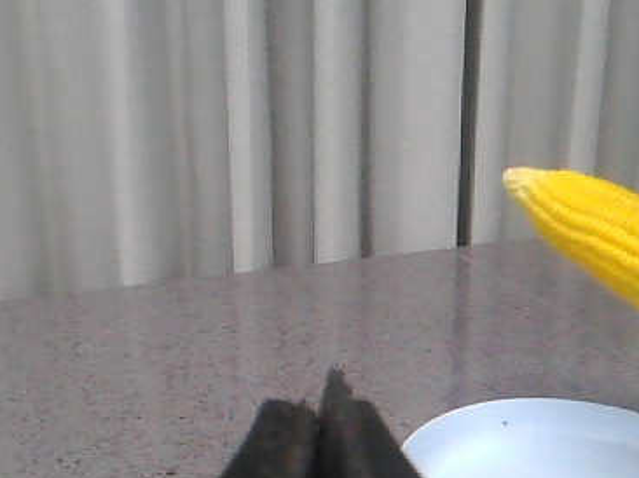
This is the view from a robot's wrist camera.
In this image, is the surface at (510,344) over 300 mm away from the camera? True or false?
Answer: True
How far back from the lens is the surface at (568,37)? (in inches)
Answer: 35.2
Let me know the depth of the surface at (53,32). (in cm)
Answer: 73.4
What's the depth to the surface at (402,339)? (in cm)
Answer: 66.4
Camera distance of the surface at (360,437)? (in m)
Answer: 0.107
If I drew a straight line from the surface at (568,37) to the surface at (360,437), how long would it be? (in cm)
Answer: 85.8
